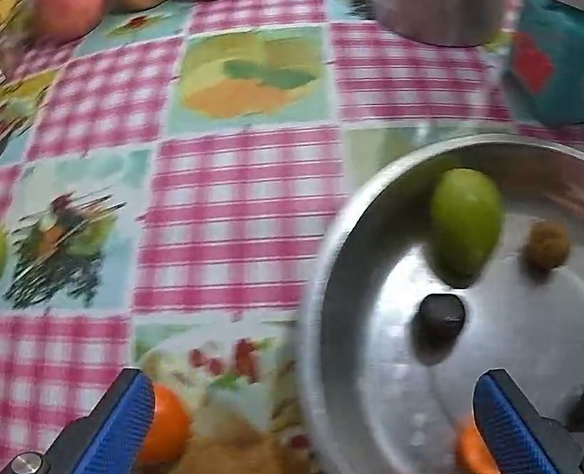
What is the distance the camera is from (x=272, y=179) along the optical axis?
261 mm

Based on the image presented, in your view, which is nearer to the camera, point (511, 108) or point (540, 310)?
point (540, 310)

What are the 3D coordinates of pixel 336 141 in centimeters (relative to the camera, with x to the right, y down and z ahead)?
(2.8, -6.0, 27.0)

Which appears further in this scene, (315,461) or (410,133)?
(410,133)

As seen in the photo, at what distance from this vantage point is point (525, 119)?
26.8 centimetres

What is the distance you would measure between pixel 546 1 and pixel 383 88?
0.13 m

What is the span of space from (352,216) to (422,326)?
6.3 centimetres

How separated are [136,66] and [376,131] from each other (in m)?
0.21

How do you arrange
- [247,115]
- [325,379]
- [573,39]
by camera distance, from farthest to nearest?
[247,115] > [573,39] > [325,379]

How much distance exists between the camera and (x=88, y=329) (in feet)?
0.74

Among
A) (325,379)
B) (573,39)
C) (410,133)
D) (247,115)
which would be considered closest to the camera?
(325,379)

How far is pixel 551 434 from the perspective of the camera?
0.237 feet

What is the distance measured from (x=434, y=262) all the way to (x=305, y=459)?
0.12 metres

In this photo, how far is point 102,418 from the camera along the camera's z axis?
0.277 feet

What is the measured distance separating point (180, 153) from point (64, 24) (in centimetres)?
22.8

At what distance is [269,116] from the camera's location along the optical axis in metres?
0.28

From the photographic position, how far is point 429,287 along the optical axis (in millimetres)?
218

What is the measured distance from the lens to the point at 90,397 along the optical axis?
0.681 ft

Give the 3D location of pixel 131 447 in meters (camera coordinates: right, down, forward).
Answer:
(-0.040, 0.051, 0.093)

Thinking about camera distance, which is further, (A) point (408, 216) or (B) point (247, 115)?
(B) point (247, 115)

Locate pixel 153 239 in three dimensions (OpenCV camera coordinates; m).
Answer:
(-0.083, 0.001, 0.250)

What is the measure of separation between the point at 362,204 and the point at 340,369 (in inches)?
3.11

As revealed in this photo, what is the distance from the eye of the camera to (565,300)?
0.674ft
